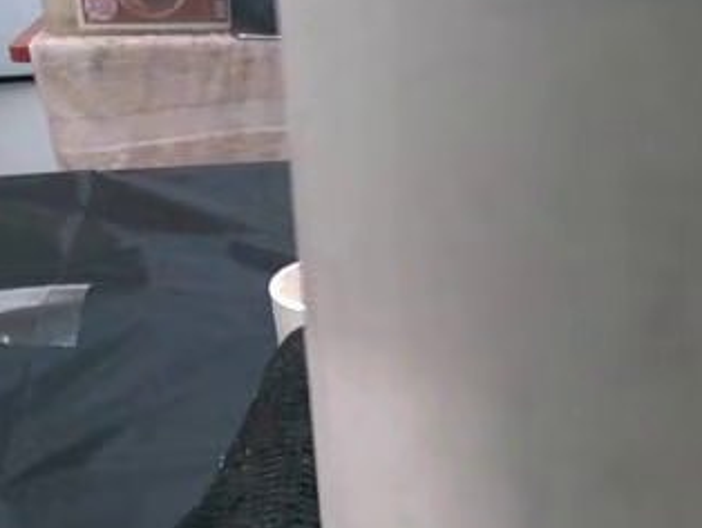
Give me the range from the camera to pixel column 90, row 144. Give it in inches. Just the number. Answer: 45.6
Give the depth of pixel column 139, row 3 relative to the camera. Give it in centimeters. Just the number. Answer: 112.6
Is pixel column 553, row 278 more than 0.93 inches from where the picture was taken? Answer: Yes
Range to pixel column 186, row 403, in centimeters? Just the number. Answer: 39.6
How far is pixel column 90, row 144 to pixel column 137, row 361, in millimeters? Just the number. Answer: 783
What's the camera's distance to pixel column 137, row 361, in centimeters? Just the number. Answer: 42.9
